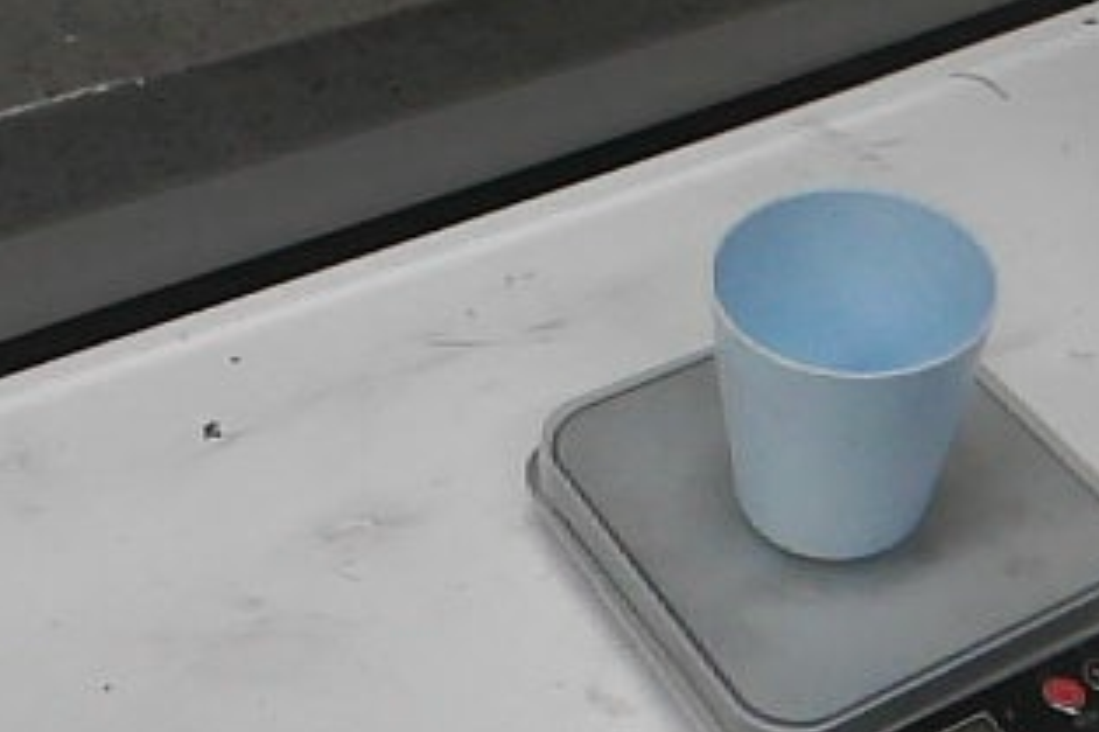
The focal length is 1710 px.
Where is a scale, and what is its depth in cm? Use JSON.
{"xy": [953, 712], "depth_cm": 47.6}
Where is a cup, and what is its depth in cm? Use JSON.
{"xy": [852, 292], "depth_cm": 48.2}
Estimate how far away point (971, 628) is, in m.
0.479
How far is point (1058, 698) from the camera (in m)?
0.482
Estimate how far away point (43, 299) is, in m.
0.584
